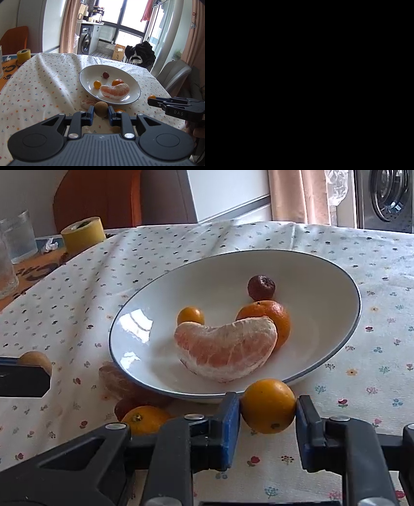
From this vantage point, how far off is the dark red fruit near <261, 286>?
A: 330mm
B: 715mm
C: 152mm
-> A
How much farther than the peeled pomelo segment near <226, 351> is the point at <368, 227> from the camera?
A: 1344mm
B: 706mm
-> A
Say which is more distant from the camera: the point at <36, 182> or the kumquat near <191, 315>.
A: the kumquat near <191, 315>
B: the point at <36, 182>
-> B
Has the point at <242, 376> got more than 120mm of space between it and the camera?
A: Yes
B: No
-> A
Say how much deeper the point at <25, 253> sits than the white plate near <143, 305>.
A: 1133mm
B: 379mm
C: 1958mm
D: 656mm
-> B
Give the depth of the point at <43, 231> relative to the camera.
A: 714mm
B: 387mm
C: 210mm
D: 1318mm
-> D
